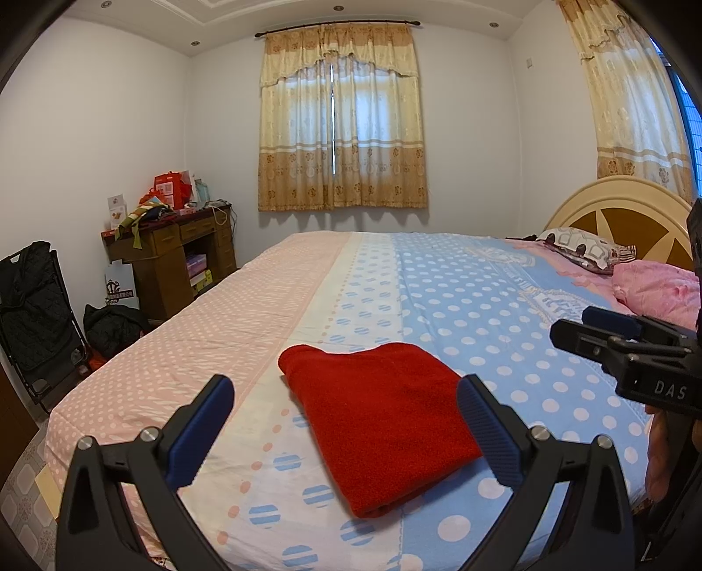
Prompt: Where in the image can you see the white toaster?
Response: I don't see the white toaster anywhere in the frame.

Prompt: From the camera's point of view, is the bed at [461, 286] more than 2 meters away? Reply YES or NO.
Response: NO

